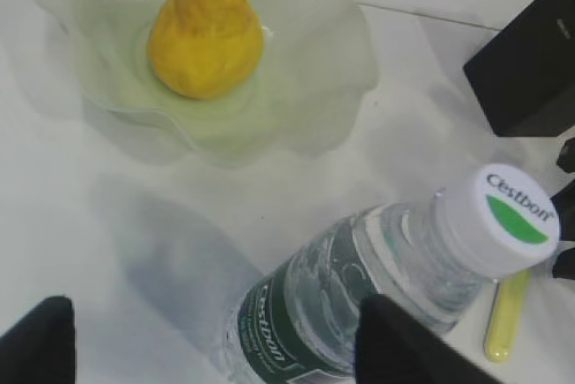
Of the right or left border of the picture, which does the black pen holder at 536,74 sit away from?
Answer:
left
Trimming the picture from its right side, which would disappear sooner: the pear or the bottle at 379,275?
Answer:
the bottle
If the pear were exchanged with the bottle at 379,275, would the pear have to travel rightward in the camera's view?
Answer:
yes
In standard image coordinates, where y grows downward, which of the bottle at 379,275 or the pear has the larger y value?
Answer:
the bottle
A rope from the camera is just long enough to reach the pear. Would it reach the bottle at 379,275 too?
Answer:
yes
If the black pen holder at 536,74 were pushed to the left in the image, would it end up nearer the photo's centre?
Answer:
yes
